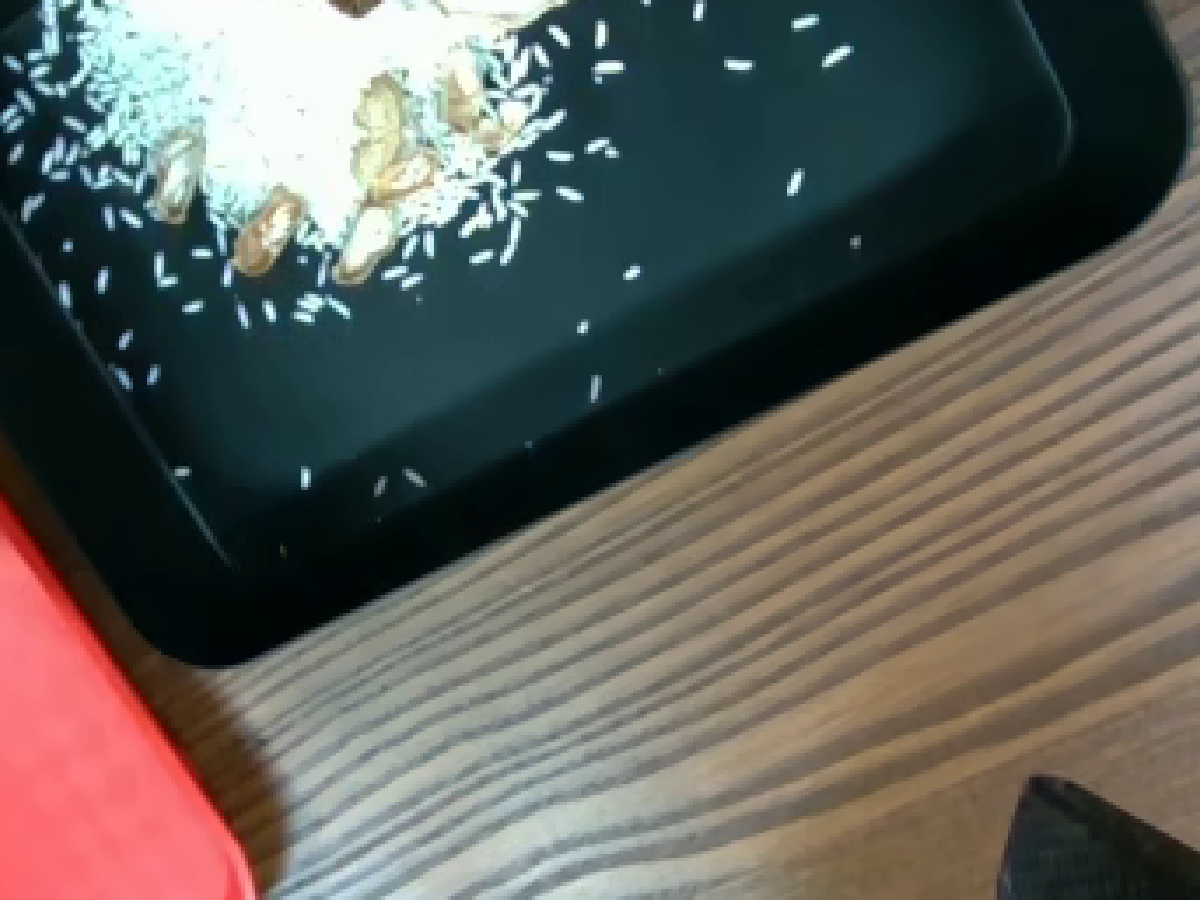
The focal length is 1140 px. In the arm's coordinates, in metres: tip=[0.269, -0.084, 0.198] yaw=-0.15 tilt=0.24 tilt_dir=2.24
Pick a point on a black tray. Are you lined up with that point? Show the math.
Black tray: pixel (984, 141)
Where the gripper would land: (602, 341)
Offset right in the image ≈ 0.085 m
Offset up in the image ≈ 0.051 m
Image right, in the arm's axes = (cos(yaw), sin(yaw)) = (cos(-0.15), sin(-0.15)) = (0.989, -0.149)
Image up, in the arm's axes = (-sin(yaw), cos(yaw)) = (0.149, 0.989)
Move = offset right * image right + offset up * image up = 0.085 * (0.989, -0.149) + 0.051 * (0.149, 0.989) = (0.092, 0.038) m
Goal = tip + move = (0.269, -0.084) + (0.092, 0.038) = (0.361, -0.046) m
Length of the move = sqrt(0.092^2 + 0.038^2) = 0.100 m
Lined up (within 0.02 m)? 0.100 >= 0.02, so no
